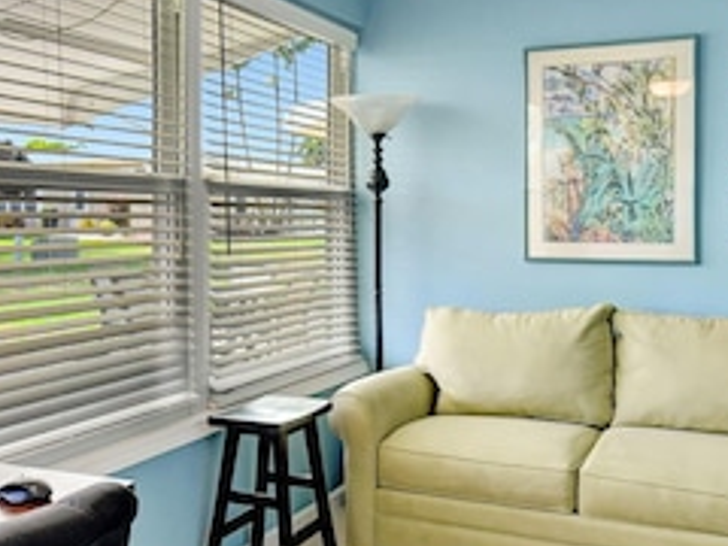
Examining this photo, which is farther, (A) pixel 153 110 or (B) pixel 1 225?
(A) pixel 153 110

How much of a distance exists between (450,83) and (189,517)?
88.4 inches

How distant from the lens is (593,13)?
12.5ft

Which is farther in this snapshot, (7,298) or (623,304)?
(623,304)

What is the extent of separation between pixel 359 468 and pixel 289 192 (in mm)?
1215

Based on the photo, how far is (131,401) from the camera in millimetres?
2897

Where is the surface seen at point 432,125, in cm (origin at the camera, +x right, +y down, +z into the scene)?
(32, -69, 414)

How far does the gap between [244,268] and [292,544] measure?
110 centimetres

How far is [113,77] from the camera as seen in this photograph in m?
2.79

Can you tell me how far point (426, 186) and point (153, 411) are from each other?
5.96 ft

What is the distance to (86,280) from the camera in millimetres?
2710

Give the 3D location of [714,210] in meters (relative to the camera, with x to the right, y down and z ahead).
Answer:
(1.45, -0.26, 3.62)

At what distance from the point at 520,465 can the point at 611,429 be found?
525 mm

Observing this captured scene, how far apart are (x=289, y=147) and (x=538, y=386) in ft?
4.79

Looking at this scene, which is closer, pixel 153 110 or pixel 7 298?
pixel 7 298

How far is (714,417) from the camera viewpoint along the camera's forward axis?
10.5 ft

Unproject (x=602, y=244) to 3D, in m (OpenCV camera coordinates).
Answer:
(1.04, -0.13, 3.81)

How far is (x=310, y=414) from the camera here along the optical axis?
3.08m

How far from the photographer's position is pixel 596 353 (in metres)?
3.48

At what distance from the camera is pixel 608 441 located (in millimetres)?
3129

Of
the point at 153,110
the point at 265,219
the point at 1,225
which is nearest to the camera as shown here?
the point at 1,225

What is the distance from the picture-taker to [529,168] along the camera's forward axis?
13.0 ft

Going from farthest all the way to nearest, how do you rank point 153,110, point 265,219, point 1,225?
point 265,219, point 153,110, point 1,225
